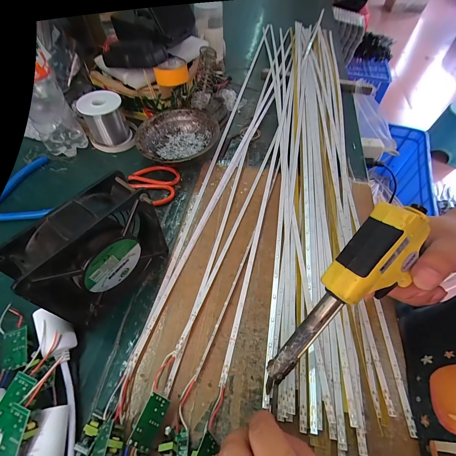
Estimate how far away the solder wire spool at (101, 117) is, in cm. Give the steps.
Endpoints: (93, 90), (115, 152)
Physical size ≈ 10.7 cm
Apparent size = √((115 − 93)² + (152 − 90)²) = 66 px
Focal length ≈ 250 px
Distance = focal length × physical size ÷ apparent size = 250 × 10.7 ÷ 66 = 40.5 cm
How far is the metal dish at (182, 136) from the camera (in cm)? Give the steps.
Endpoints: (134, 143), (220, 129)
Physical size ≈ 13.9 cm
Apparent size = √((220 − 134)² + (143 − 129)²) = 87 px
Distance = focal length × physical size ÷ apparent size = 250 × 13.9 ÷ 87 = 39.9 cm
